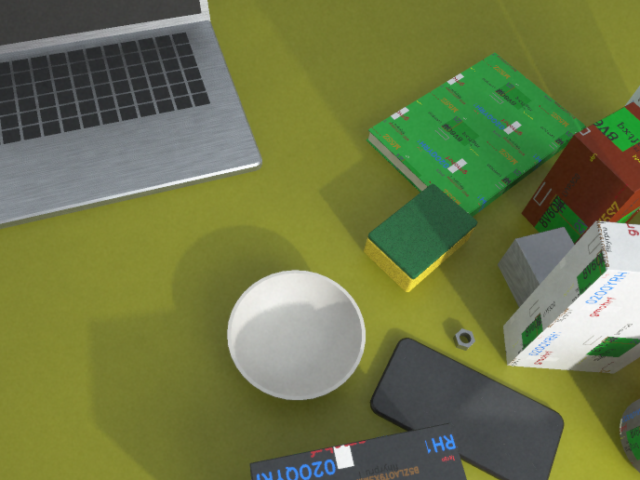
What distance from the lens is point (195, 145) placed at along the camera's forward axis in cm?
62.6

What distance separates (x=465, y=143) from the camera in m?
0.650

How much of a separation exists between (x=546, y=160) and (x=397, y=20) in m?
0.258

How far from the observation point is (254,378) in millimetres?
500

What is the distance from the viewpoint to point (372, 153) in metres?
0.655

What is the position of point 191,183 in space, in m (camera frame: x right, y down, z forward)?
(-0.128, -0.056, 0.610)

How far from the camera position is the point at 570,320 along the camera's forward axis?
455mm

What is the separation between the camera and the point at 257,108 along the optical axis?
673mm

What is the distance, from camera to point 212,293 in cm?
55.8

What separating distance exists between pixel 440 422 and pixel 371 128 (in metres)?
0.308

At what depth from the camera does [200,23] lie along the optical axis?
71.6 centimetres

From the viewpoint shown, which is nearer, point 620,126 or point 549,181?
point 620,126

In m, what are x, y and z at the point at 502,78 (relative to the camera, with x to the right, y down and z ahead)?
(0.210, -0.185, 0.704)

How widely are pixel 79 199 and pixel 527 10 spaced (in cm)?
59.9

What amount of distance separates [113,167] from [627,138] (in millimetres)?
474
